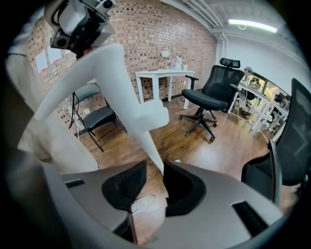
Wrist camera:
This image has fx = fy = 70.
Give me the direct distance from point x=177, y=97 to point x=197, y=88. I need it in meters.
Answer:
1.14 meters
Where along the depth axis is point x=186, y=73, counting from the camera, in meters?
Answer:
0.92 meters
Relative to the camera, is point x=197, y=88 farther off than point x=177, y=97?
Answer:
yes
